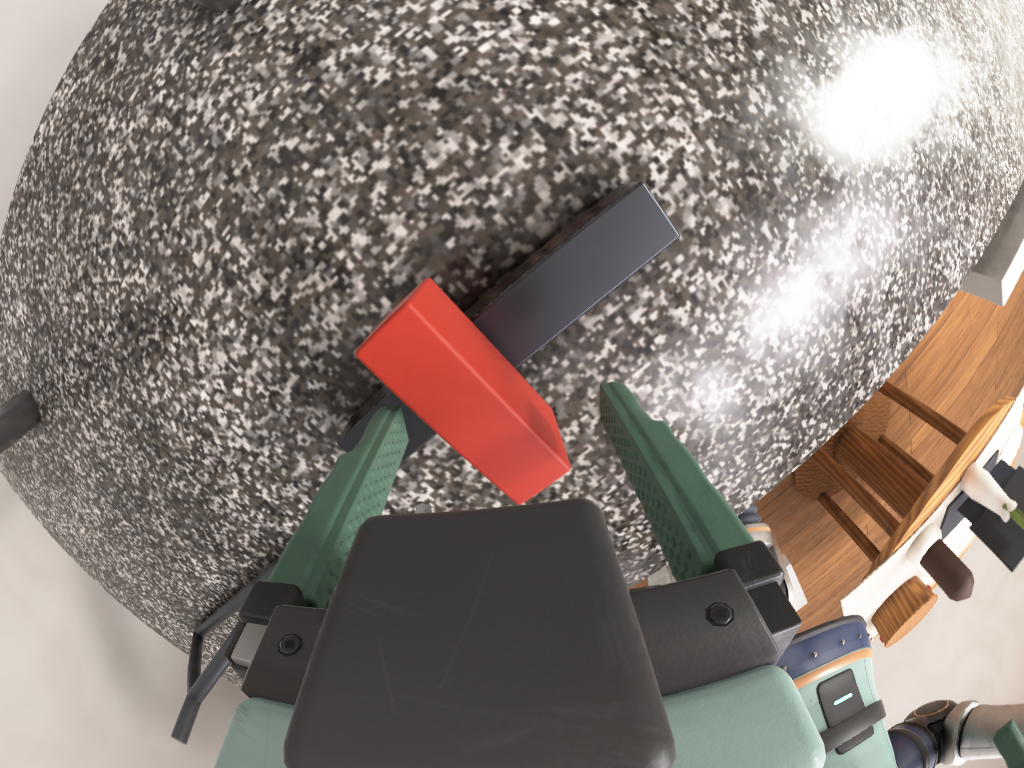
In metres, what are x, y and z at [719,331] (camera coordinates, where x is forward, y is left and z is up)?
(0.247, -0.137, 0.035)

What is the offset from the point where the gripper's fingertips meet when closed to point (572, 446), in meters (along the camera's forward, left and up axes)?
(0.106, -0.045, -0.030)

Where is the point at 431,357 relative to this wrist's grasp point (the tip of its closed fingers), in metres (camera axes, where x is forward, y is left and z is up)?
(-0.022, 0.025, 0.021)

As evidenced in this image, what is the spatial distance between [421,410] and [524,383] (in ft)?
0.215

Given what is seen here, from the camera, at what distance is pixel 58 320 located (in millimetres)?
201

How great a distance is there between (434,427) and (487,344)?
0.178 feet

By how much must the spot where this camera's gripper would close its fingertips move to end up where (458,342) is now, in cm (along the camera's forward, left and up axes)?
(-1.3, 1.6, 2.8)

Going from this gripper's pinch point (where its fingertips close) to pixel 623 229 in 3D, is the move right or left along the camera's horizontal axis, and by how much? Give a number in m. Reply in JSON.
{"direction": "right", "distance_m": 0.059}

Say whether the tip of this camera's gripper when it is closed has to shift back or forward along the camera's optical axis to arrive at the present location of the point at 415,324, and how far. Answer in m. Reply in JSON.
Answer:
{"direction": "back", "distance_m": 0.027}

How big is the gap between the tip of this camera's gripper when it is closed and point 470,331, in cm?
4.1

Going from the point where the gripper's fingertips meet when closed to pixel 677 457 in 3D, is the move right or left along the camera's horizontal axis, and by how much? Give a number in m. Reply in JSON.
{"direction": "right", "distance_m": 0.050}

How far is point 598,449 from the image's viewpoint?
0.277 m

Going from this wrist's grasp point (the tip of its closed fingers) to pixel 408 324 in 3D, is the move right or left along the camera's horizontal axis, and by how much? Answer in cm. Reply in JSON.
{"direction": "left", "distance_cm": 3.2}

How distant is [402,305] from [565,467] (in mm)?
92

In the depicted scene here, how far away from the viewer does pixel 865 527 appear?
182.0cm

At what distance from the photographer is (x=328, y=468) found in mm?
271

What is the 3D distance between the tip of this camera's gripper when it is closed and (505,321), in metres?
0.055

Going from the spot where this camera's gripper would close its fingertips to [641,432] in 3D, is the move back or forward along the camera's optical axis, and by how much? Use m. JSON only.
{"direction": "back", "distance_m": 0.045}

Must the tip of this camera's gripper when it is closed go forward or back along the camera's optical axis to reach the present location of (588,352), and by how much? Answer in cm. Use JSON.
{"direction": "forward", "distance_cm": 8.0}

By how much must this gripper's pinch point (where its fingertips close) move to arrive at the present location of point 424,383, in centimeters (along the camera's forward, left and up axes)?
(-1.8, 2.8, 1.2)
